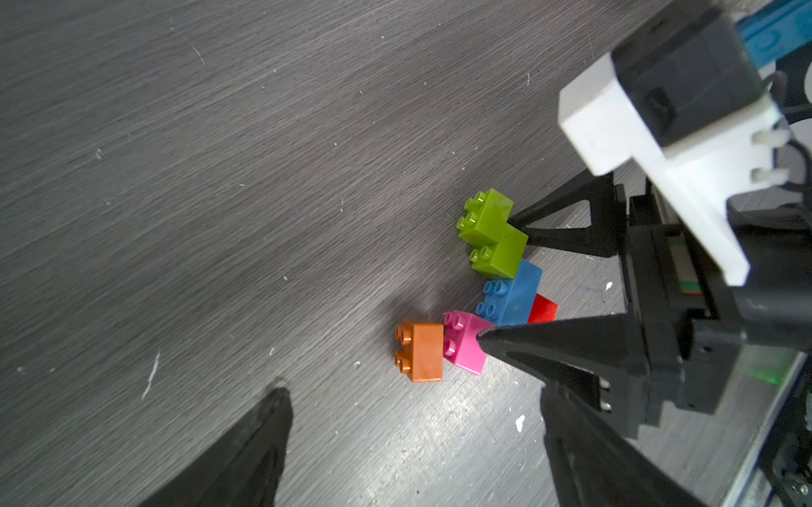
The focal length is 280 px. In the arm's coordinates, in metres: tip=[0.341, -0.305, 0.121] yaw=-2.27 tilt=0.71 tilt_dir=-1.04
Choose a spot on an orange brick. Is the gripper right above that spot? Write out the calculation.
Orange brick: at (418, 358)
Spot straight below the gripper: (371, 355)
Gap right in the image ≈ 0.023 m
Gap up in the image ≈ 0.002 m
Image right, in the arm's axes = (cos(yaw), sin(yaw)) = (cos(-2.27), sin(-2.27)) = (-0.644, -0.765)
Image up, in the arm's axes = (-sin(yaw), cos(yaw)) = (0.765, -0.644)
Move = gap right * image right + gap up * image up = 0.023 * (-0.644, -0.765) + 0.002 * (0.765, -0.644) = (-0.013, -0.019) m
Goal = tip + move = (0.341, -0.305) + (-0.013, -0.019) = (0.328, -0.324) m
Length of the move = sqrt((-0.013)^2 + (-0.019)^2) = 0.023 m
Lined up (within 0.02 m)? 0.023 >= 0.02, so no
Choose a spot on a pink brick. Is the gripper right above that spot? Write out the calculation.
Pink brick: at (463, 352)
Spot straight below the gripper: (371, 355)
Gap right in the image ≈ 0.052 m
Gap up in the image ≈ 0.003 m
Image right, in the arm's axes = (cos(yaw), sin(yaw)) = (cos(-2.27), sin(-2.27)) = (-0.644, -0.765)
Image up, in the arm's axes = (-sin(yaw), cos(yaw)) = (0.765, -0.644)
Move = gap right * image right + gap up * image up = 0.052 * (-0.644, -0.765) + 0.003 * (0.765, -0.644) = (-0.031, -0.042) m
Goal = tip + move = (0.341, -0.305) + (-0.031, -0.042) = (0.310, -0.347) m
Length of the move = sqrt((-0.031)^2 + (-0.042)^2) = 0.052 m
Lined up (within 0.02 m)? 0.052 >= 0.02, so no
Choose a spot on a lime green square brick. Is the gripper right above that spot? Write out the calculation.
Lime green square brick: at (480, 227)
Spot straight below the gripper: (371, 355)
Gap right in the image ≈ 0.066 m
Gap up in the image ≈ 0.077 m
Image right, in the arm's axes = (cos(yaw), sin(yaw)) = (cos(-2.27), sin(-2.27)) = (-0.644, -0.765)
Image up, in the arm's axes = (-sin(yaw), cos(yaw)) = (0.765, -0.644)
Move = gap right * image right + gap up * image up = 0.066 * (-0.644, -0.765) + 0.077 * (0.765, -0.644) = (0.016, -0.100) m
Goal = tip + move = (0.341, -0.305) + (0.016, -0.100) = (0.357, -0.405) m
Length of the move = sqrt(0.016^2 + (-0.100)^2) = 0.101 m
Lined up (within 0.02 m)? 0.101 >= 0.02, so no
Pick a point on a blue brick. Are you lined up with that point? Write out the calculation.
Blue brick: at (506, 307)
Spot straight below the gripper: (371, 355)
Gap right in the image ≈ 0.083 m
Gap up in the image ≈ 0.029 m
Image right, in the arm's axes = (cos(yaw), sin(yaw)) = (cos(-2.27), sin(-2.27)) = (-0.644, -0.765)
Image up, in the arm's axes = (-sin(yaw), cos(yaw)) = (0.765, -0.644)
Move = gap right * image right + gap up * image up = 0.083 * (-0.644, -0.765) + 0.029 * (0.765, -0.644) = (-0.031, -0.082) m
Goal = tip + move = (0.341, -0.305) + (-0.031, -0.082) = (0.310, -0.387) m
Length of the move = sqrt((-0.031)^2 + (-0.082)^2) = 0.088 m
Lined up (within 0.02 m)? 0.088 >= 0.02, so no
